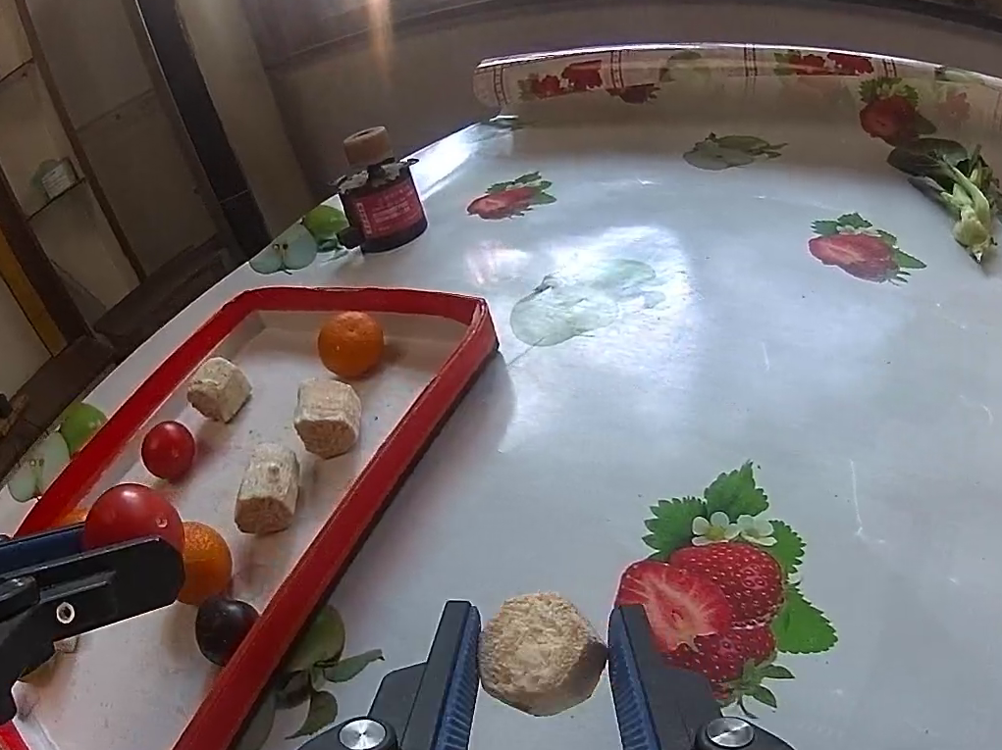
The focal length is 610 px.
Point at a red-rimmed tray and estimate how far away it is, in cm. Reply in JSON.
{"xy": [428, 322], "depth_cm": 31.8}
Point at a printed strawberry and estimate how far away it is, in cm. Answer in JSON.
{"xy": [750, 578], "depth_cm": 19.6}
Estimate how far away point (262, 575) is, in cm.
23.5
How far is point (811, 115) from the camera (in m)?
0.457
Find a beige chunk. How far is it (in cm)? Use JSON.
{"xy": [543, 658], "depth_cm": 11.2}
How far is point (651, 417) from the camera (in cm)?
25.7
